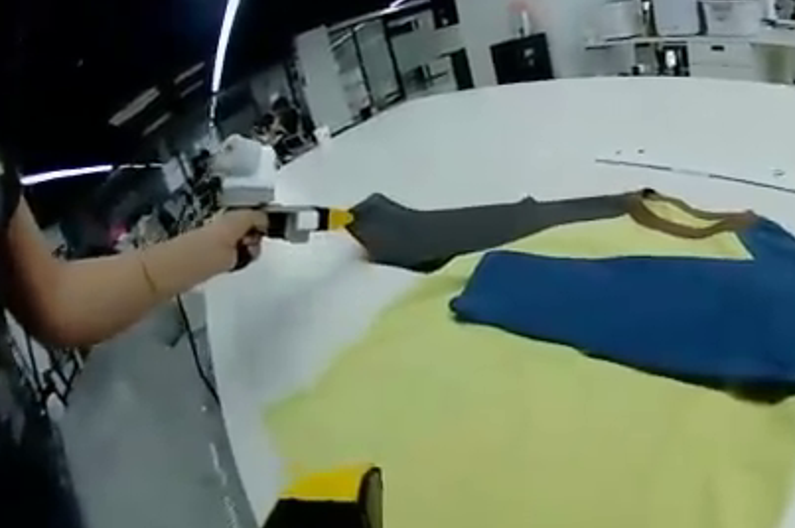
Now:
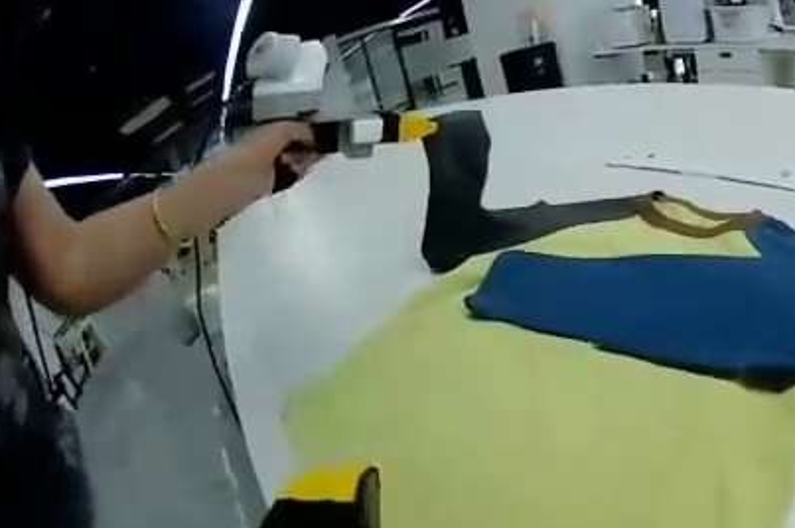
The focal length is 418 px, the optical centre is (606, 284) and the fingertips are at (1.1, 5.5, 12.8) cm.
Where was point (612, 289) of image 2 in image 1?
[600, 292]
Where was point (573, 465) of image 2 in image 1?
[560, 476]
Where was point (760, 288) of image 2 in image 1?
[752, 292]
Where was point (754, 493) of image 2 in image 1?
[745, 501]
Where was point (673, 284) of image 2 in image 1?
[663, 287]
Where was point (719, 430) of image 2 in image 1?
[708, 439]
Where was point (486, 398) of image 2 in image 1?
[472, 406]
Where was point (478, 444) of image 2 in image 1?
[465, 452]
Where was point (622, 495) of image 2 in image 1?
[610, 505]
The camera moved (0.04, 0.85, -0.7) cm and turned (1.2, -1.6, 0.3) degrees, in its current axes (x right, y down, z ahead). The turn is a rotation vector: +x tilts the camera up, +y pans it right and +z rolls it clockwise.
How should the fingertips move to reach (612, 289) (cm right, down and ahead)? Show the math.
Match in image 1: (600, 292)
Lens distortion: too large to triangulate
Estimated depth: about 33.5 cm
Right of the camera = (x - centre x) * depth / focal length = (612 - 606) * 33.5 / 418 = 0.5 cm
Down from the camera = (y - centre y) * depth / focal length = (289 - 284) * 33.5 / 418 = 0.4 cm
From the fingertips = (right, down, depth) - fingertips = (0.5, 0.4, 33.5) - (1.1, 5.5, 12.8) = (-0.6, -5.1, 20.7) cm
Between the fingers? no
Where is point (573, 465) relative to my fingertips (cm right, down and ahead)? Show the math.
Match in image 1: (560, 476)
Lens distortion: too large to triangulate
Estimated depth: about 21.7 cm
Right of the camera: about -1.9 cm
Down from the camera: about 10.2 cm
From the fingertips = (right, down, depth) - fingertips = (-1.9, 10.2, 21.7) - (1.1, 5.5, 12.8) = (-3.0, 4.7, 8.9) cm
Between the fingers? no
